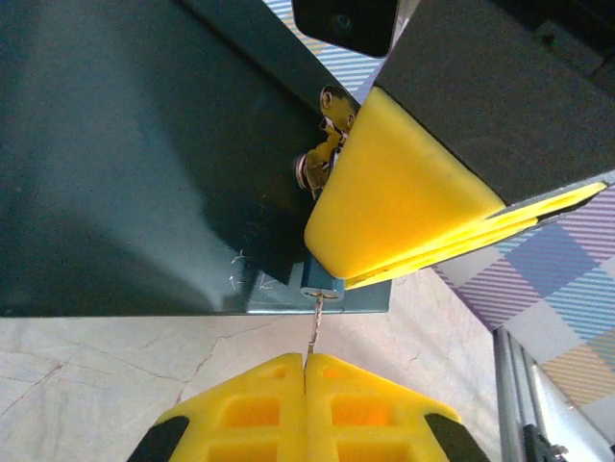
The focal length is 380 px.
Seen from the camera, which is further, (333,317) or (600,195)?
(600,195)

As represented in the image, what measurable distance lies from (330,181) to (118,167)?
4.2 cm

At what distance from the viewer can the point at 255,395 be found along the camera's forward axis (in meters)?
0.07

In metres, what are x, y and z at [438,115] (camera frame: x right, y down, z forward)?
(0.026, -0.022, 0.072)

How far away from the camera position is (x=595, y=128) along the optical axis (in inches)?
2.63

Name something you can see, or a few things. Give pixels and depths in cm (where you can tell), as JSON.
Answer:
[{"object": "padlock", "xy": [322, 280], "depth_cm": 9.0}, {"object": "key", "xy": [314, 325]}]

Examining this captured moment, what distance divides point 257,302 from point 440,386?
1.035 feet

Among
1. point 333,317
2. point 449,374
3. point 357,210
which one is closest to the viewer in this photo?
point 357,210

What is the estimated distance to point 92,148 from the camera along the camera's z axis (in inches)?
2.48

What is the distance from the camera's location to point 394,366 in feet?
1.06

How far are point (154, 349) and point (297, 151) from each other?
138 mm

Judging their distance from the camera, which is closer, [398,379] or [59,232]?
[59,232]

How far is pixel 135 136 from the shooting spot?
0.224 ft

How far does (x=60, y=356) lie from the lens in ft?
0.52

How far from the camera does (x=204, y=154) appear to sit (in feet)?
0.26

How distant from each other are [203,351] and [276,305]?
0.396 feet

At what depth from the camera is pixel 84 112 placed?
61 mm

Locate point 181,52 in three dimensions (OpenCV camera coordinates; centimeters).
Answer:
(-2.3, -3.5, 7.2)
